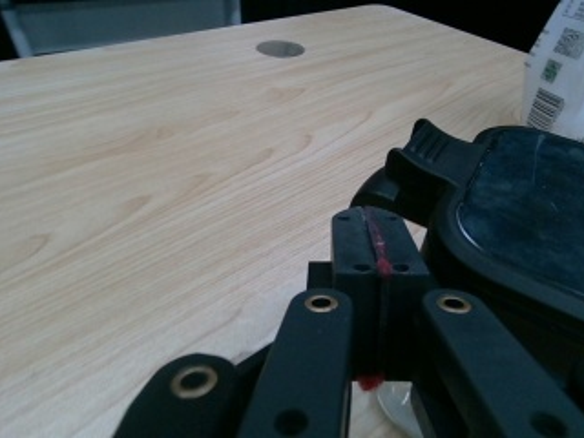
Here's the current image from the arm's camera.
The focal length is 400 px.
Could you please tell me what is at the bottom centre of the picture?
It is a black robotic gripper with jointed fingers.
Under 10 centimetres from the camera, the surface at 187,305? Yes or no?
no
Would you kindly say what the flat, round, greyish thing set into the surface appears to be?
It appears to be a round cover or disc set into the table, possibly for a cable hole.
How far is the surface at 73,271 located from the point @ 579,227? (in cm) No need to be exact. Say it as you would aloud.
nineteen centimetres
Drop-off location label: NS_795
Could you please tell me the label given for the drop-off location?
The drop-off location label is NS_795.
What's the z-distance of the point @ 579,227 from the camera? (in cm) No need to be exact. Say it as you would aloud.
eight centimetres
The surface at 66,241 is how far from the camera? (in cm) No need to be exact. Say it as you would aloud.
twenty centimetres
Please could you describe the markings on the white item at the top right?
It has a printed black barcode and some square codes on it.
